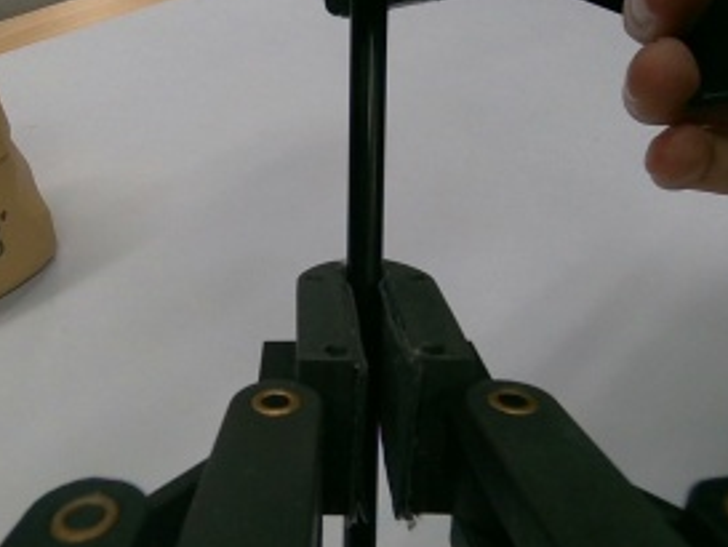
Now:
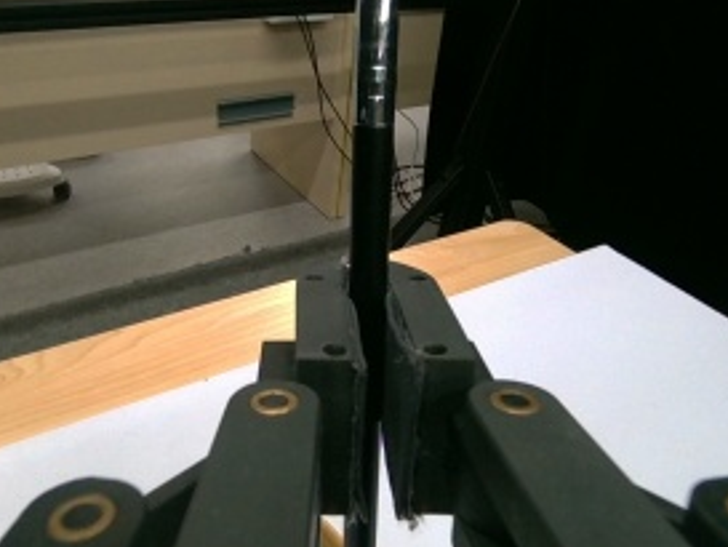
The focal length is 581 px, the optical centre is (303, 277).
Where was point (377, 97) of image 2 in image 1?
moved
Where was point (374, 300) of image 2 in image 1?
on the gripper
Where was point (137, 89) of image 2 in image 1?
out of view
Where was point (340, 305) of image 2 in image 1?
on the gripper
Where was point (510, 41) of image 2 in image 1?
out of view
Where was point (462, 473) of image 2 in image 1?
on the gripper
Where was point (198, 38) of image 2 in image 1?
out of view
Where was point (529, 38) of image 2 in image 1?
out of view
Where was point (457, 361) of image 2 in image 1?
on the gripper
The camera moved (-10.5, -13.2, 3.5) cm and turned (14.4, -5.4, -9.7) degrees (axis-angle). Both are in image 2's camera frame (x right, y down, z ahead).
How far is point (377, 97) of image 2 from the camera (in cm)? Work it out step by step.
In image 1: it moved, so can't triangulate
Depth ~ 9.1 cm
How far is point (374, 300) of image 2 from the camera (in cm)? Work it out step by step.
In image 1: it moves with the camera, so can't triangulate
Depth ~ 9.6 cm
